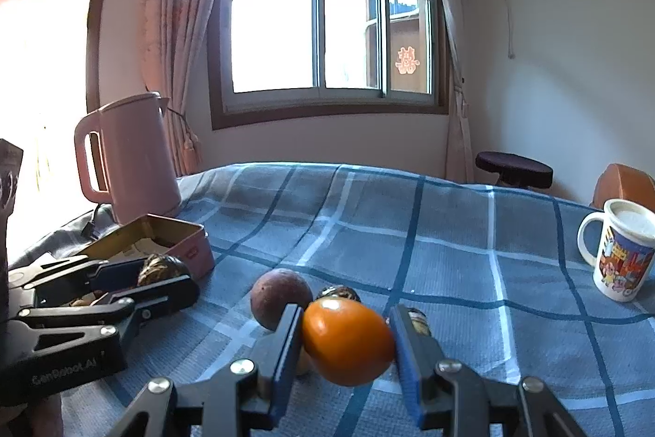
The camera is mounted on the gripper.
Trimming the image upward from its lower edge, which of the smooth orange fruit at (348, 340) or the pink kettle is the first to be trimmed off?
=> the smooth orange fruit
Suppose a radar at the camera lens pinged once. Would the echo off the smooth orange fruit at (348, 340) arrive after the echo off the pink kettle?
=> no
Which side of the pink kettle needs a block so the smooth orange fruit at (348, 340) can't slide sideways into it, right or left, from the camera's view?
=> right
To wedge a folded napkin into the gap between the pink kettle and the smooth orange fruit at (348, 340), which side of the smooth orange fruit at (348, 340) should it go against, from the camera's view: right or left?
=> left
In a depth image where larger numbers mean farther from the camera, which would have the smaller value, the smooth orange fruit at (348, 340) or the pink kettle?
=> the smooth orange fruit
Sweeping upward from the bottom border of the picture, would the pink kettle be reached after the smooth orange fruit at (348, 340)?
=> yes
